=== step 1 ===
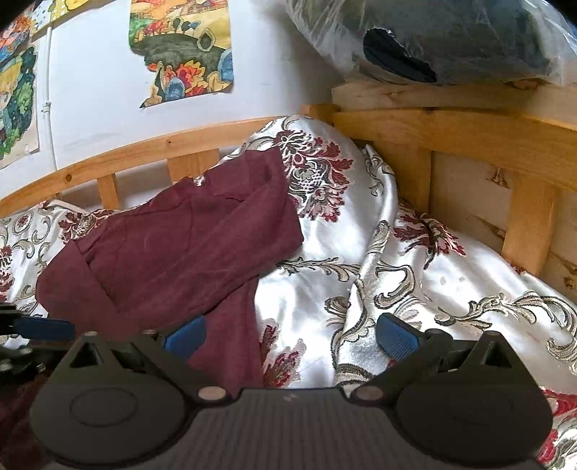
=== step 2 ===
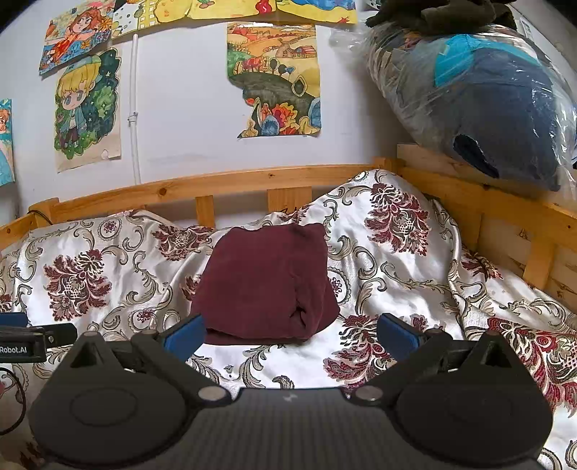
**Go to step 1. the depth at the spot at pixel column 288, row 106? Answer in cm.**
60.6

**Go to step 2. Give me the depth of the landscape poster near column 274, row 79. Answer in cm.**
64.2

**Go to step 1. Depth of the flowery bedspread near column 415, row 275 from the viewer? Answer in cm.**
20.1

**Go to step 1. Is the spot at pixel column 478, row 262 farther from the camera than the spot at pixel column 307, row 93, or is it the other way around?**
spot at pixel column 307, row 93

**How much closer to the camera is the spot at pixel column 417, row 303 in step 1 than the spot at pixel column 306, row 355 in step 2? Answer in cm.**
17.6

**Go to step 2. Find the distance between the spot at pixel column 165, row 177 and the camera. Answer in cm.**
67.9

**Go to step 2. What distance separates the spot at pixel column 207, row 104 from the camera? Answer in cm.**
63.6

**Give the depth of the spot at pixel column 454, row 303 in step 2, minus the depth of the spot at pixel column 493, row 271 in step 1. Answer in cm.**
15.1

